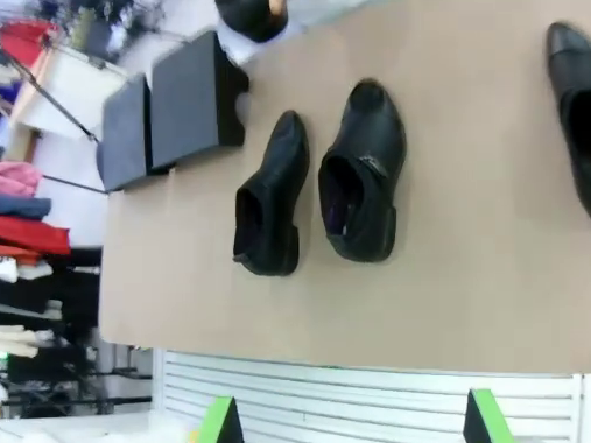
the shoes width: 0.105 m
